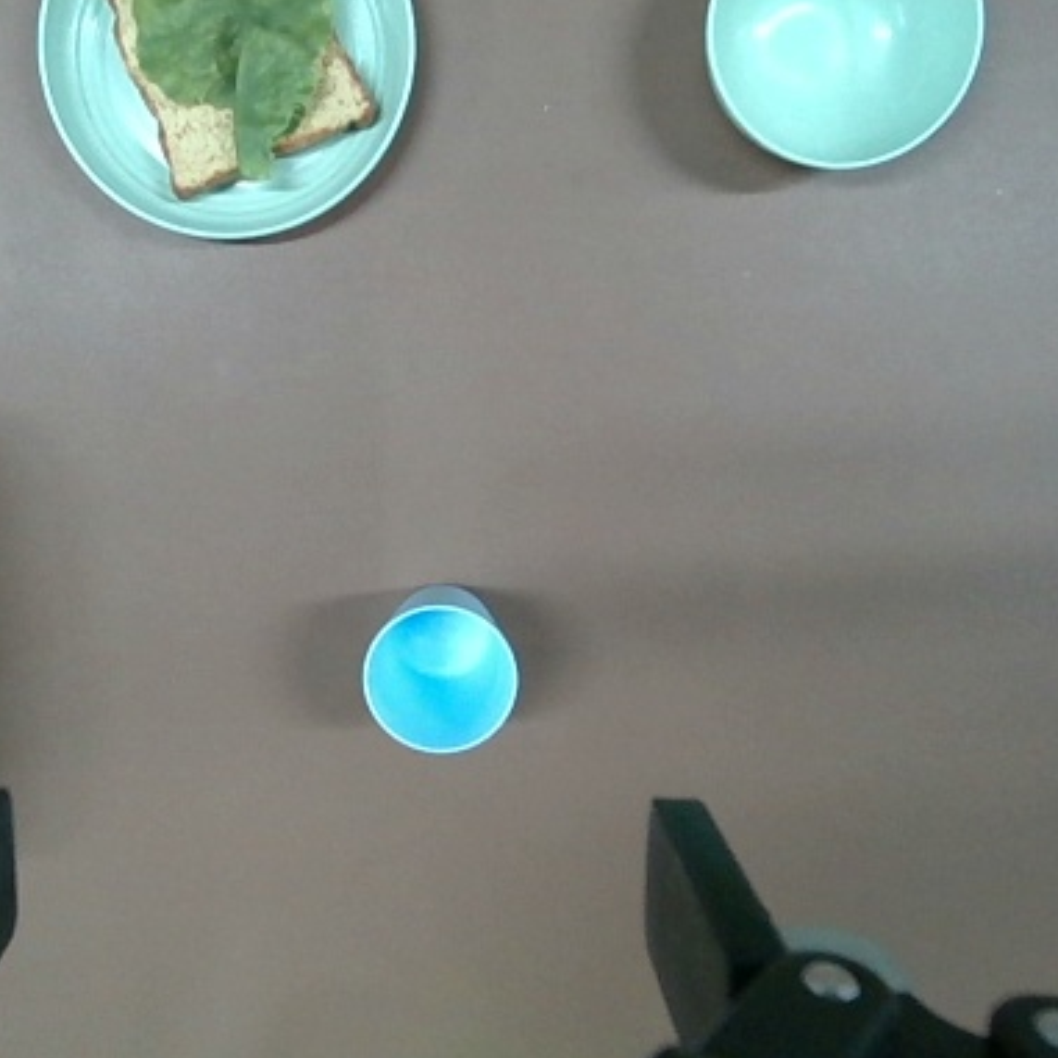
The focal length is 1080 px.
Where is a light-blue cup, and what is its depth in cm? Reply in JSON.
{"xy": [437, 676], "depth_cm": 60.0}
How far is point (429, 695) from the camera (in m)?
0.589
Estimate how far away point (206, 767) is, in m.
0.634
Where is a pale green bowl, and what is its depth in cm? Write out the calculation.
Position in the image: (845, 20)
Edges: (709, 26), (981, 26)
Size in pixels = 981 - 709 = 272 px
Real size ~ 13.0 cm
Depth = focal length * real size / size in pixels = 1080 * 13.0 / 272 = 51.6 cm
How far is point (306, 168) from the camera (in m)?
0.581
